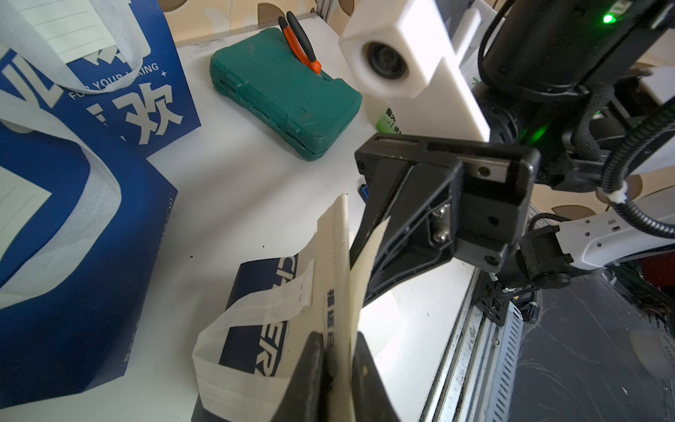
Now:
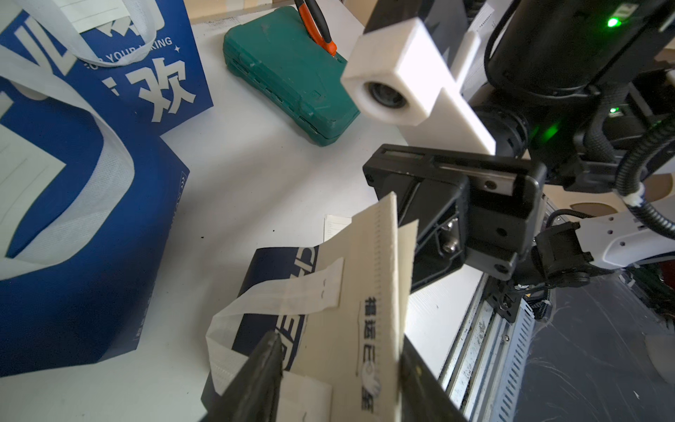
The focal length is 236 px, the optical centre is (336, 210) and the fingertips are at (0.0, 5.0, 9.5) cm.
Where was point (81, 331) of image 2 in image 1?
[67, 361]
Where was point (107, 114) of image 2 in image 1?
[93, 142]
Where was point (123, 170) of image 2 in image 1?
[110, 196]
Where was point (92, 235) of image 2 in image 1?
[78, 262]
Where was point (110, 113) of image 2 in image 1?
[97, 141]
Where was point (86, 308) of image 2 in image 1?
[72, 337]
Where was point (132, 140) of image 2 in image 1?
[118, 165]
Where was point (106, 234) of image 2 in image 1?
[93, 260]
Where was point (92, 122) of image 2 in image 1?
[79, 151]
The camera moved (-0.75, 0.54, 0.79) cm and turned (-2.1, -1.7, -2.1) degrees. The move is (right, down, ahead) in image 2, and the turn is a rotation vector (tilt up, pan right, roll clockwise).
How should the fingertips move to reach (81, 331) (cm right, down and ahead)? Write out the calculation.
Same point in image 1: (67, 361)
Lens distortion: small
Corrected for the turn = (67, 361) rotated by (2.1, 1.7, 2.1) degrees = (83, 335)
Disparity in y = 335 - 331 = 4 px, too small to triangulate
Depth by eye ≈ 17.0 cm
Right of the camera ≈ -18.5 cm
Down from the camera ≈ 8.2 cm
From the fingertips = (right, down, depth) - fingertips = (-18.5, 8.2, 17.0) - (0.0, 5.0, 9.5) = (-18.5, 3.2, 7.5) cm
Would the fingertips close on that exact spot? no
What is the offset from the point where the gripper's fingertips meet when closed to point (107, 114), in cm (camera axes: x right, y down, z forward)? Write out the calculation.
Same point in image 1: (93, 142)
Lens distortion: small, but non-square pixels can throw off triangulation
Depth by eye ≈ 18.6 cm
Right of the camera ≈ -18.2 cm
Down from the camera ≈ -7.1 cm
From the fingertips = (right, down, depth) - fingertips = (-18.2, -7.1, 18.6) - (0.0, 5.0, 9.5) = (-18.2, -12.1, 9.1) cm
Would the fingertips close on that exact spot? no
